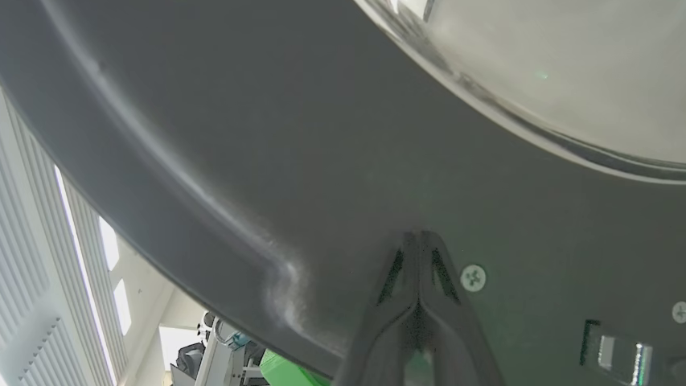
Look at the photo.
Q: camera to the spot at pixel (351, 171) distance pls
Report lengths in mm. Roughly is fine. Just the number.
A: 105
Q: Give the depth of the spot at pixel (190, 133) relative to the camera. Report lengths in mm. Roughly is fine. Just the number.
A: 103
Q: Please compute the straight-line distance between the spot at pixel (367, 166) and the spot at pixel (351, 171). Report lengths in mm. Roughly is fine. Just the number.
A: 4
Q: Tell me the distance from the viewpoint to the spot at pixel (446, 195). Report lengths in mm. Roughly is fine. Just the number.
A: 109
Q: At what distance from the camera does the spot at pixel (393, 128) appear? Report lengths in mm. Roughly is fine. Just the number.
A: 109
